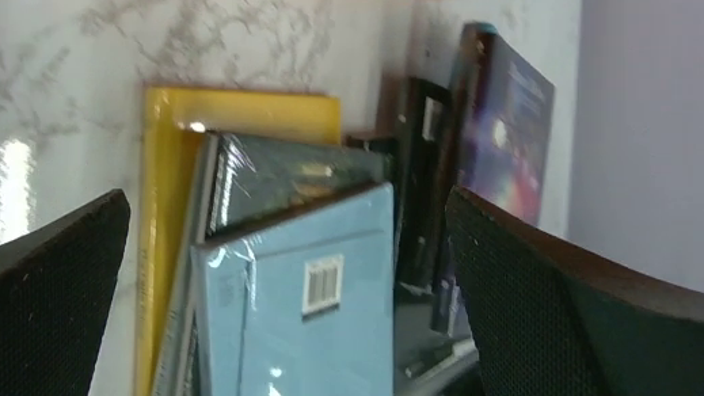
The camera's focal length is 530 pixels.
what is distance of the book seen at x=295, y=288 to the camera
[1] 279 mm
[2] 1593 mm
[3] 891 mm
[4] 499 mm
[1] 279 mm
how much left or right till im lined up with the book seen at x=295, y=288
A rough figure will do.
right by 5 mm
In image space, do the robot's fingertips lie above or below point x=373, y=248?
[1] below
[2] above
[2] above
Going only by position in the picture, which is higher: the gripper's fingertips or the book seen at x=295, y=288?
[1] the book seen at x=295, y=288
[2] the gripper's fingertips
[2] the gripper's fingertips
